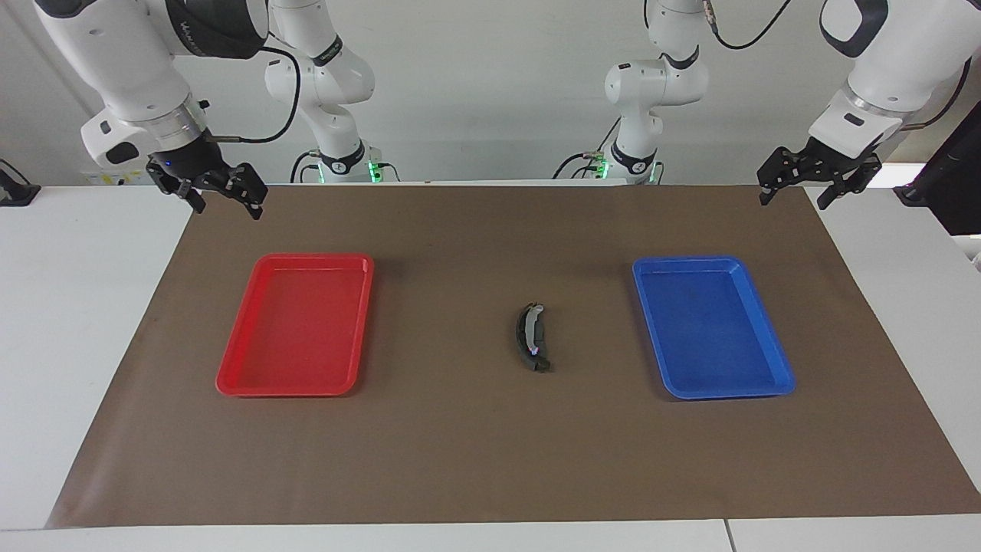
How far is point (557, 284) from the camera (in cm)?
107.0
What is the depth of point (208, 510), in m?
0.787
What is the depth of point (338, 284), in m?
1.052
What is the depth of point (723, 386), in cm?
92.4
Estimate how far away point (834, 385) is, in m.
0.941
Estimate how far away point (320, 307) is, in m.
1.018
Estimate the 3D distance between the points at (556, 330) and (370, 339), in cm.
39.0
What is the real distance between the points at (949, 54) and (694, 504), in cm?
70.6
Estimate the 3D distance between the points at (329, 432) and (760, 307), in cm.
92.2
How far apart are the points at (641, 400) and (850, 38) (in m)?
0.647
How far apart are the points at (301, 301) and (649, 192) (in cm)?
90.2
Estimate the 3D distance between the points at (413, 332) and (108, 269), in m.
0.721
